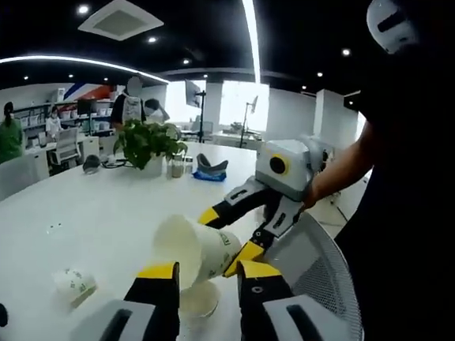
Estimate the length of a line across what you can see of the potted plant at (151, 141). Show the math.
Actual span ~ 23.7 cm
Endpoints: (145, 168), (156, 123)
Apparent span = sqrt((156 - 145)**2 + (168 - 123)**2) = 46 px
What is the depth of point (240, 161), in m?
1.32
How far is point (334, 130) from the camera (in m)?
3.65
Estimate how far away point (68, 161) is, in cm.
213.4
